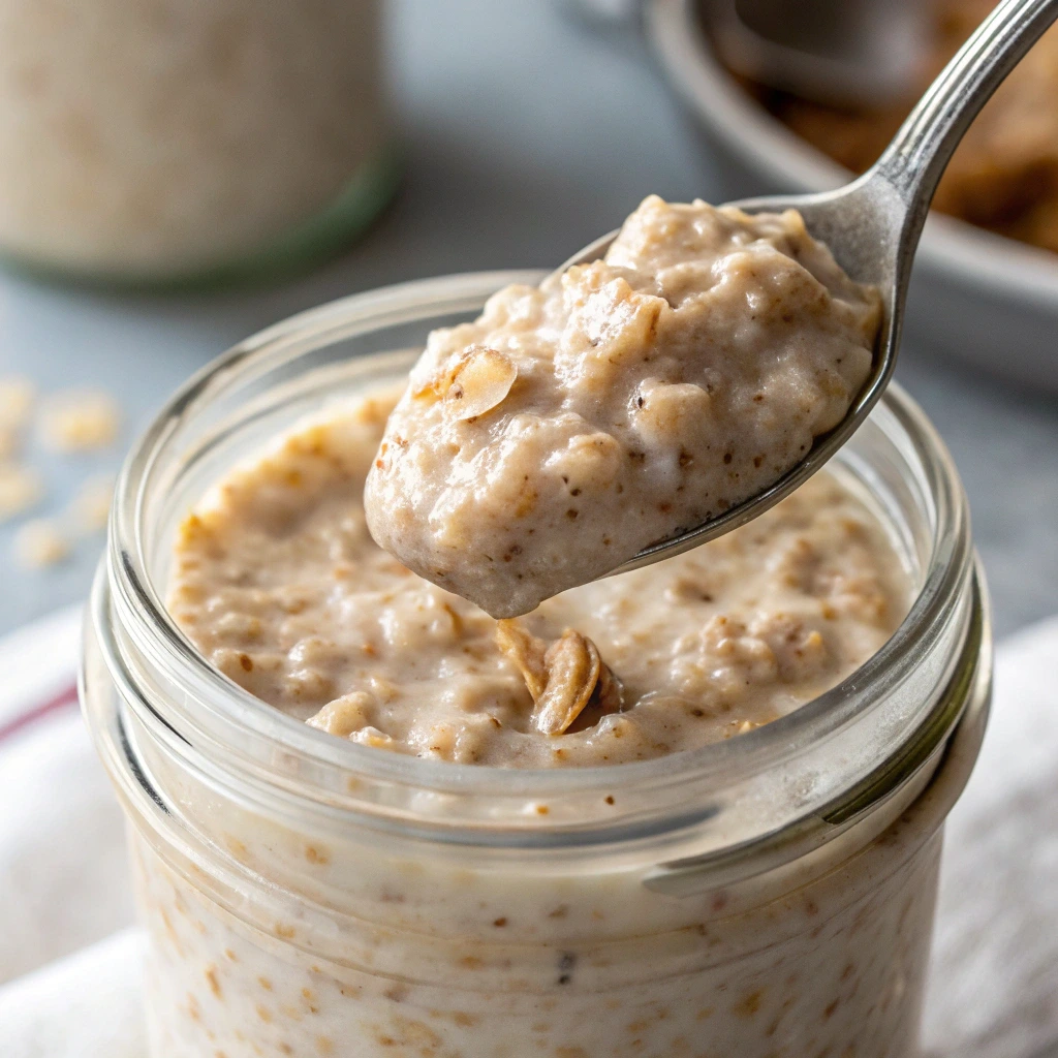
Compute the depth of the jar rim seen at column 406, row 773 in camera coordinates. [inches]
8 inches
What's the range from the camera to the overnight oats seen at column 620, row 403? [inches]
8 inches
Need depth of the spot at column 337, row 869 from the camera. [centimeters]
21 centimeters
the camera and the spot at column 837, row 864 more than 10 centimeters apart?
Yes
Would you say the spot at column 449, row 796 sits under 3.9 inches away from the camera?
No
